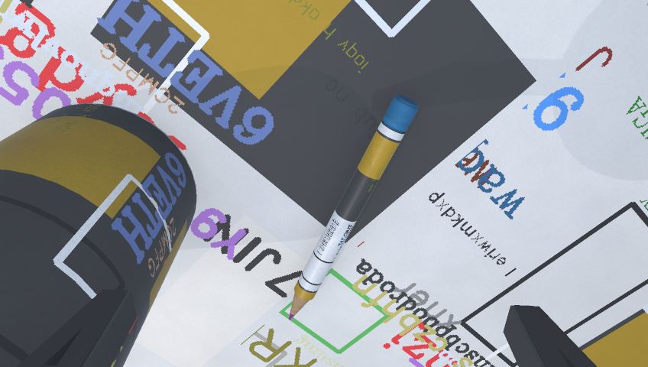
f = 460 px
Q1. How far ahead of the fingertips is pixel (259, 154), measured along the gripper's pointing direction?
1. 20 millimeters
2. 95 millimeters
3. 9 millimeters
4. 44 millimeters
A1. 2.

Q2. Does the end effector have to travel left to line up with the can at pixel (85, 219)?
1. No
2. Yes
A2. 2.

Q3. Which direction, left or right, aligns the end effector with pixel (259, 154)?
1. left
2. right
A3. 1.

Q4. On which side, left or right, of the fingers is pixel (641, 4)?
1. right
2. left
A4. 1.

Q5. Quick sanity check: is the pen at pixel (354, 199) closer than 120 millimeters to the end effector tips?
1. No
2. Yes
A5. 2.

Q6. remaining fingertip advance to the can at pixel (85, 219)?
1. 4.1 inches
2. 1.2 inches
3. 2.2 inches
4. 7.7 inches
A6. 2.

